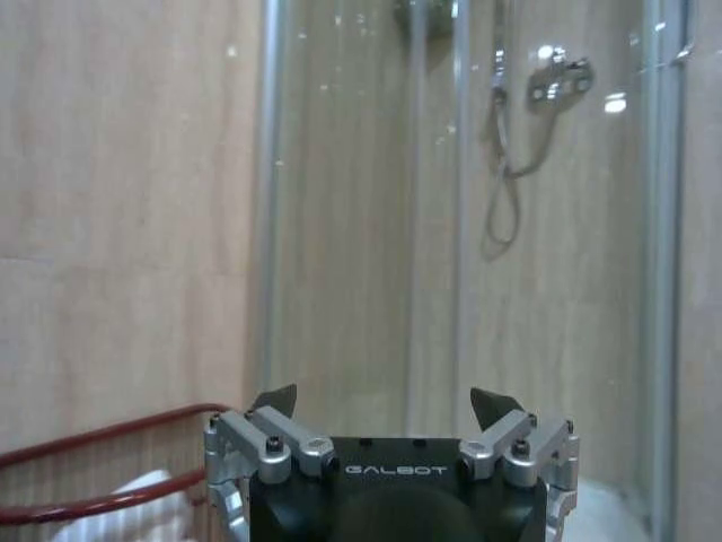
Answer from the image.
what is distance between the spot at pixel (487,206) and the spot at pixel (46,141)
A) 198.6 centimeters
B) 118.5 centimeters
B

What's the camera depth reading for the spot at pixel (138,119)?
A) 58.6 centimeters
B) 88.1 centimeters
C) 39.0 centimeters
A

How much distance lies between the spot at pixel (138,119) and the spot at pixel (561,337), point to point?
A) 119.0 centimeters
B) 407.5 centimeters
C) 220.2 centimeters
A

